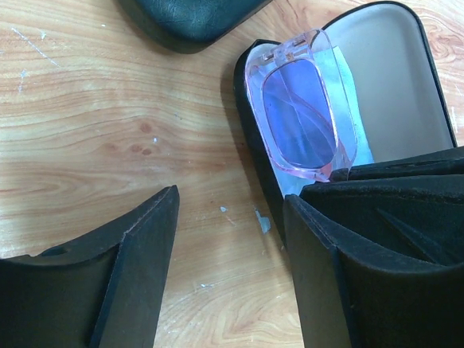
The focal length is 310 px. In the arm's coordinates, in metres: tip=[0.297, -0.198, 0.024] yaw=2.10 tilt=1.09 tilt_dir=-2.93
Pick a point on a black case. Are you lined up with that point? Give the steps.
Black case: at (185, 7)
Going straight down, the gripper lands at: (211, 198)
Error right in the picture ≈ -0.032 m
Error up in the picture ≈ 0.078 m
Picture right, in the arm's axes = (cos(yaw), sin(yaw)) = (cos(2.10), sin(2.10)) = (-0.505, 0.863)
Picture up, in the arm's axes = (-sin(yaw), cos(yaw)) = (-0.863, -0.505)
Move = error right × picture right + error up × picture up = -0.032 × (-0.505, 0.863) + 0.078 × (-0.863, -0.505) = (-0.051, -0.067) m
Goal = tip + move = (0.297, -0.198) + (-0.051, -0.067) = (0.246, -0.265) m
Distance to move = √((-0.051)² + (-0.067)²) = 0.084 m
Lined up (within 0.02 m)? 0.084 ≥ 0.02, so no
